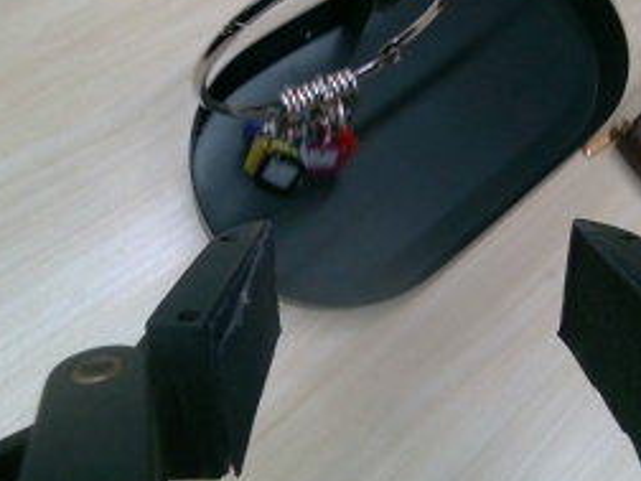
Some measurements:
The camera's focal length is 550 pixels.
Q: what is distance of pixel (339, 36) to the camera
I need it in metres.
A: Around 0.33 m
Q: what is distance of pixel (365, 301) to the camera
I need it in metres.
A: Around 0.28 m
Q: what is distance of pixel (207, 418) to the camera
I need it in metres.
A: Around 0.07 m
Q: what is distance of pixel (420, 64) to the camera
I need it in metres.
A: Around 0.33 m
Q: what is distance of pixel (113, 271) to the camera
I need it in metres.
A: Around 0.28 m
